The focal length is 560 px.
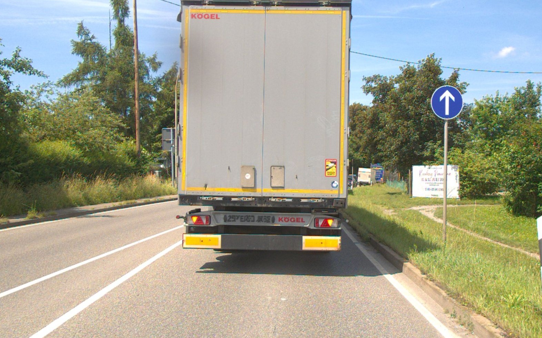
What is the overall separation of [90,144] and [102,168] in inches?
56.2

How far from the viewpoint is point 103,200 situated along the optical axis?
24.0 metres

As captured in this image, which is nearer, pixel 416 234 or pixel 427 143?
pixel 416 234

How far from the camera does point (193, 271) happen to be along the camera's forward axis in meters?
8.58

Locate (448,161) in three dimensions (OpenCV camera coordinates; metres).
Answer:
(10.07, -0.40, 31.39)

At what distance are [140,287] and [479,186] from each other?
83.2ft

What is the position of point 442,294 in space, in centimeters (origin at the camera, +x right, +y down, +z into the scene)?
(208, 145, 672)

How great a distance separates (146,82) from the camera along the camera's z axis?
4291cm

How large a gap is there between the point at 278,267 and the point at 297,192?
4.71 ft

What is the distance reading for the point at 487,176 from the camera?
2902cm

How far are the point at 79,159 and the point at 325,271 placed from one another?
18.2 metres

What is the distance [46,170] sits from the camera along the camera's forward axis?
21249 mm

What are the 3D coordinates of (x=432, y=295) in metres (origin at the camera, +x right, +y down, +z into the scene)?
(2.04, 1.53, 6.98)

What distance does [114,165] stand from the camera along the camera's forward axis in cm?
2880

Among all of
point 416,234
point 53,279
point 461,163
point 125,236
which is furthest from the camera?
point 461,163

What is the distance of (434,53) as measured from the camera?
37157mm

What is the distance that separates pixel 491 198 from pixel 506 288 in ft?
82.0

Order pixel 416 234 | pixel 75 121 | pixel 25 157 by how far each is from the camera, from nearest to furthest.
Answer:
pixel 416 234 < pixel 25 157 < pixel 75 121

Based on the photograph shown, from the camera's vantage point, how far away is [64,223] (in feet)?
52.5

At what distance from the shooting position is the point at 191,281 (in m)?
7.87

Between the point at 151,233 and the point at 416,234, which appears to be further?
the point at 151,233

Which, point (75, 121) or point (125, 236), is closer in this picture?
point (125, 236)

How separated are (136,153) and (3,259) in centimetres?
2444
